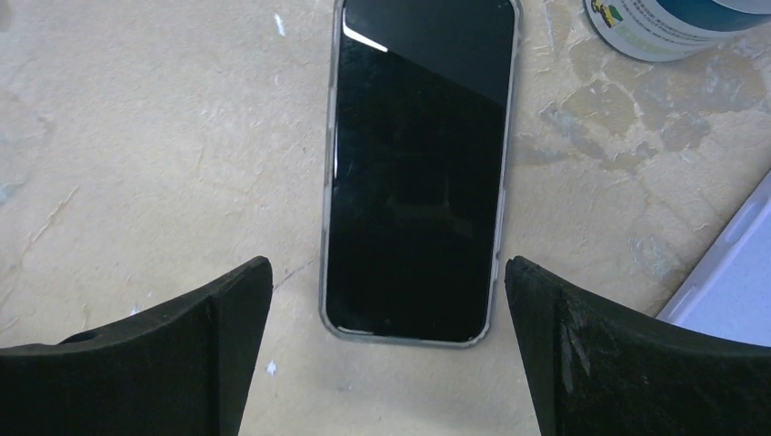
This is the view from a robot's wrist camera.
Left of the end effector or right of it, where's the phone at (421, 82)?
right
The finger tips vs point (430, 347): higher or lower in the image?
higher
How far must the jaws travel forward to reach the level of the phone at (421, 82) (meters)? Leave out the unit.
0.062
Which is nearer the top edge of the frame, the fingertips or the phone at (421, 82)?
the phone at (421, 82)
